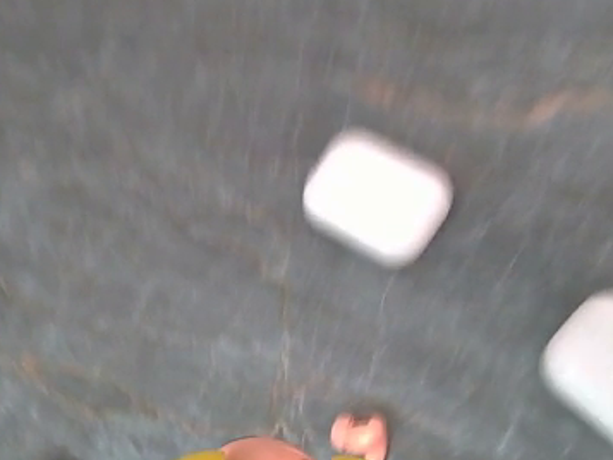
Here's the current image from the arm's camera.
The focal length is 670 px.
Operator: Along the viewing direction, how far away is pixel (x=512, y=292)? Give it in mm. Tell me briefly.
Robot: The camera depth at pixel (x=512, y=292) is 277 millimetres.
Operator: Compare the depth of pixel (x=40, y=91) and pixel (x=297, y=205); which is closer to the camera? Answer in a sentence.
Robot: Between pixel (x=297, y=205) and pixel (x=40, y=91), the nearer to the camera turns out to be pixel (x=297, y=205).
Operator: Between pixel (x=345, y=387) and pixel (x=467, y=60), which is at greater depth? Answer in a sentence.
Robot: From the camera's viewpoint, the farther of pixel (x=345, y=387) and pixel (x=467, y=60) is pixel (x=467, y=60).
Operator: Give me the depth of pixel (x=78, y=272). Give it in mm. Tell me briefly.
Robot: The camera depth at pixel (x=78, y=272) is 320 millimetres.
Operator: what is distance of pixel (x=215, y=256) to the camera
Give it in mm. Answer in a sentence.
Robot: In this image, the depth of pixel (x=215, y=256) is roughly 308 millimetres.
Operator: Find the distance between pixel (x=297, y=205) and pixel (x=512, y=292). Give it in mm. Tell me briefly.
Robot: The Euclidean distance from pixel (x=297, y=205) to pixel (x=512, y=292) measures 101 millimetres.
